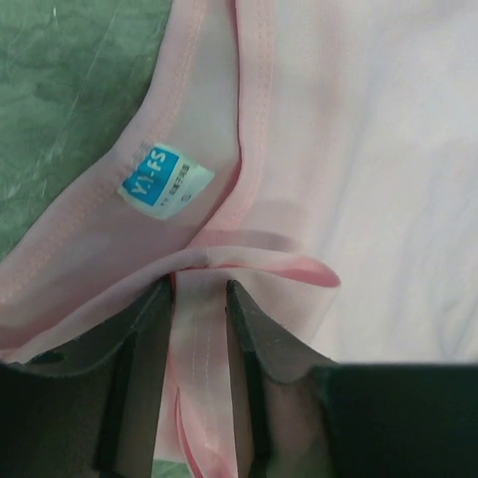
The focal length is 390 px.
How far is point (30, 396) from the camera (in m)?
0.044
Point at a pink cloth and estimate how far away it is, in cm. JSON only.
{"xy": [361, 129], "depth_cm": 19.3}
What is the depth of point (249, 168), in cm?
16.8
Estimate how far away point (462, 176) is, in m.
0.246
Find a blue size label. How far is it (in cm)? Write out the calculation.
Pixel: (147, 183)
Edges: (135, 198), (167, 150)
Span in the image = √((167 - 135)² + (198 - 150)²) = 58 px
Actual span ≈ 2.1 cm
Distance from the camera = focal length · actual span / span in the image = 390 · 2.1 / 58 = 14.1 cm
